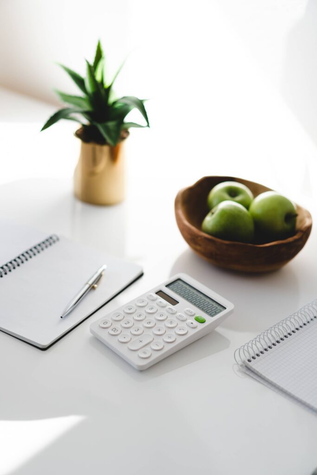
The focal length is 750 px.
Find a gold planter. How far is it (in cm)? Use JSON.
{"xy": [100, 174], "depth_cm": 118.2}
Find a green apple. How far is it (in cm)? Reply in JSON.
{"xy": [229, 222], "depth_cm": 102.9}
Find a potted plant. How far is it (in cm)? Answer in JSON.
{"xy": [98, 132], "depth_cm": 117.9}
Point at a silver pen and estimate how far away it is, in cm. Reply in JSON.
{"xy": [84, 291], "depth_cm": 96.7}
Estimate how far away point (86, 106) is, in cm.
116.5
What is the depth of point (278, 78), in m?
1.311
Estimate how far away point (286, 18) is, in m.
1.257
